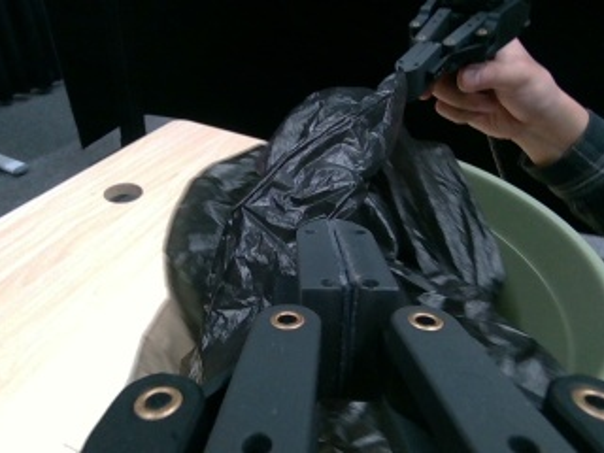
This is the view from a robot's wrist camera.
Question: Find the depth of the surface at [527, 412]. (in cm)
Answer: Looking through the camera, the surface at [527, 412] is about 4.7 centimeters away.

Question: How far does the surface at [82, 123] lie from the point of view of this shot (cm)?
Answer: The camera depth at the surface at [82, 123] is 152.7 centimeters.

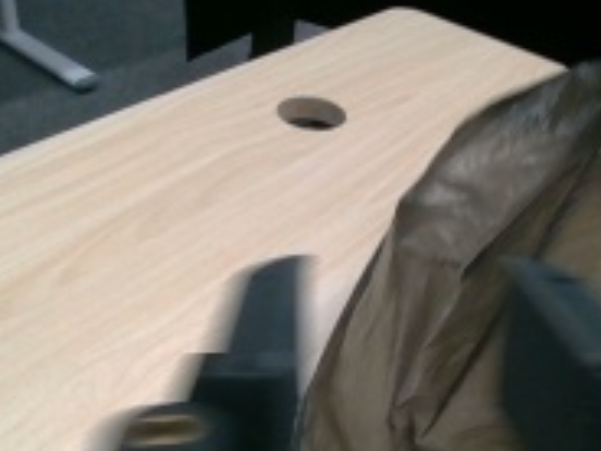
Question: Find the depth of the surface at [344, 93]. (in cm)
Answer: Looking through the camera, the surface at [344, 93] is about 54.1 centimeters away.

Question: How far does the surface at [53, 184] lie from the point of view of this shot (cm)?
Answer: The camera depth at the surface at [53, 184] is 41.1 centimeters.

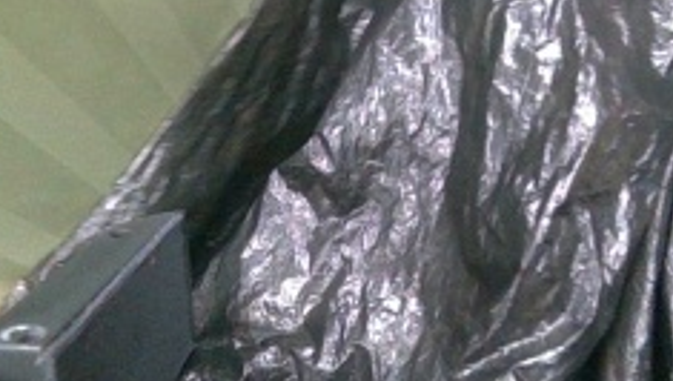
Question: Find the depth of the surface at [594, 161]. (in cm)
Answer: Looking through the camera, the surface at [594, 161] is about 9.4 centimeters away.

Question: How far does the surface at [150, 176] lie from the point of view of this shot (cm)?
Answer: The camera depth at the surface at [150, 176] is 10.7 centimeters.

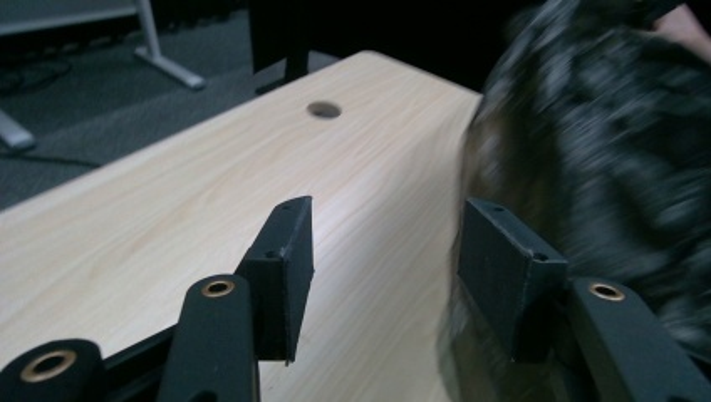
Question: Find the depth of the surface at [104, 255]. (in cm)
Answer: Looking through the camera, the surface at [104, 255] is about 30.2 centimeters away.

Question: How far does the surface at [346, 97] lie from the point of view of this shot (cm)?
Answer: The camera depth at the surface at [346, 97] is 55.8 centimeters.

